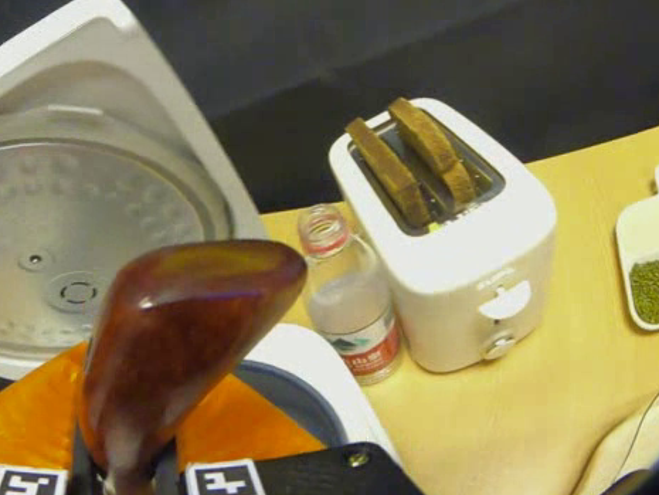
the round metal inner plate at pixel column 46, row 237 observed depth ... 0.18 m.
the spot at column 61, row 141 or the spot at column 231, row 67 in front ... The spot at column 61, row 141.
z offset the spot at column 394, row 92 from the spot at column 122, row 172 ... 0.36 m.
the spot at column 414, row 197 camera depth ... 0.31 m.
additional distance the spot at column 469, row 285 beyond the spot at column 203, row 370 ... 0.20 m.
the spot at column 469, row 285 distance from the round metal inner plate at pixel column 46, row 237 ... 0.24 m.
